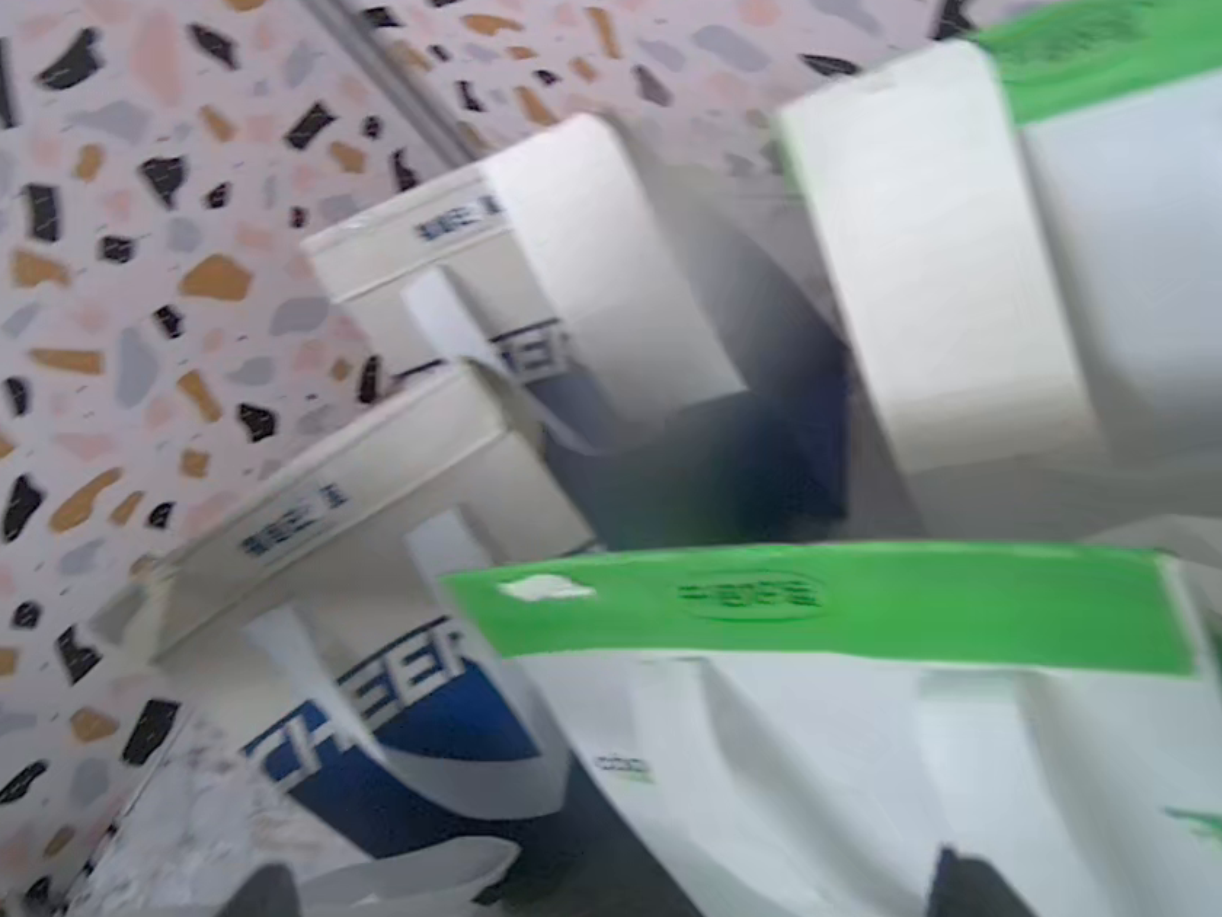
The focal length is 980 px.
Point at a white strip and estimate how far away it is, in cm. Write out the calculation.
Pixel: (898, 140)
Endpoints: (879, 72), (1006, 459)
Apparent span = √((1006 - 879)² + (459 - 72)²) = 407 px
Real span ≈ 13.5 cm
Distance = focal length × real span / apparent span = 980 × 13.5 / 407 = 32.5 cm
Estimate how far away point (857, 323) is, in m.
0.351
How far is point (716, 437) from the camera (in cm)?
49.5
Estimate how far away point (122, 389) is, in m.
0.835
